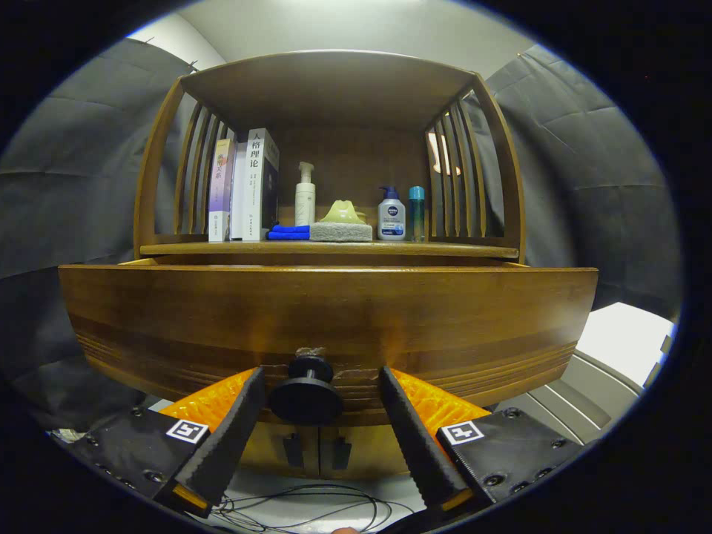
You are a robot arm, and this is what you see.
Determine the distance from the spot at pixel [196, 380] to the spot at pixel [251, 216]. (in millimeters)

Approximately 352 millimeters.

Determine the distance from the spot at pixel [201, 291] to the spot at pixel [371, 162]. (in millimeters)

Approximately 595 millimeters.

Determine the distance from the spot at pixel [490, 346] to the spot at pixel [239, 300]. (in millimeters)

Approximately 175 millimeters.

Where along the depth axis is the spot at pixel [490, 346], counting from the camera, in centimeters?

Approximately 15.1 centimeters.

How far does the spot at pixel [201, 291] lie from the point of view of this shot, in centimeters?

Approximately 12.5 centimeters.

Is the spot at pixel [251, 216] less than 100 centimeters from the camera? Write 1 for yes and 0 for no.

1

